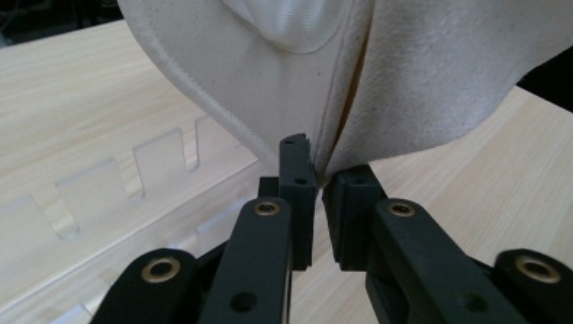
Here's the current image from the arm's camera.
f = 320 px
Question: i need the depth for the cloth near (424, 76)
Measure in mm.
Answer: Approximately 72 millimeters.

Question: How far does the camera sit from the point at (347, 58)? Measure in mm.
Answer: Approximately 73 millimeters.

